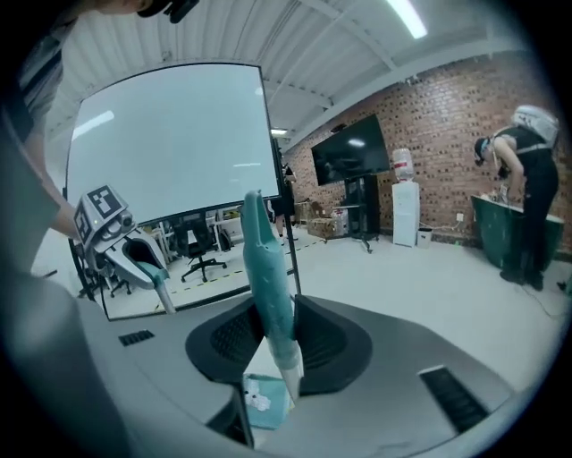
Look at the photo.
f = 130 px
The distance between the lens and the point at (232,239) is 3.488 meters.
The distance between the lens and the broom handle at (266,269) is 0.075 meters.
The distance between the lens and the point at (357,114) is 1.757 meters.
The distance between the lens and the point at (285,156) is 4.028 meters.
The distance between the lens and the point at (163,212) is 0.460 meters.
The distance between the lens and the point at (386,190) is 1.785 meters.
